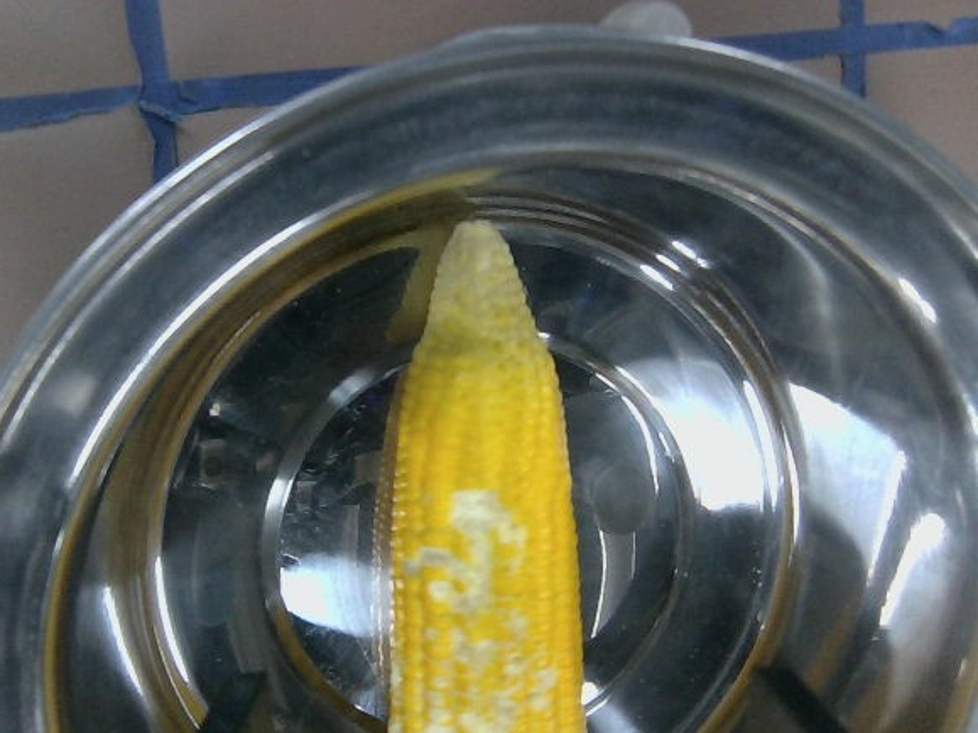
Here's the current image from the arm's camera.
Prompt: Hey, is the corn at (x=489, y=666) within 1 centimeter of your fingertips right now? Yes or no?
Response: No.

